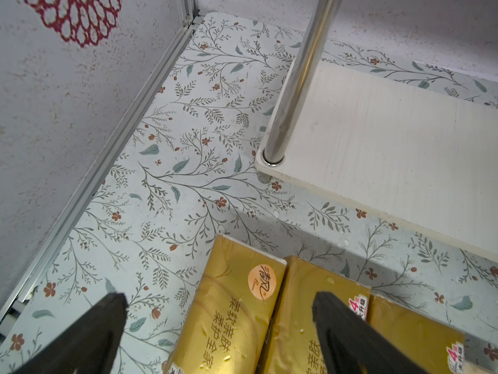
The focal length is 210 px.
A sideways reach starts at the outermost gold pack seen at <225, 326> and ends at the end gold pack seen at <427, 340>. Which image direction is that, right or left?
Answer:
right
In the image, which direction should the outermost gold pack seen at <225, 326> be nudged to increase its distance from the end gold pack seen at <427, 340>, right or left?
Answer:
left
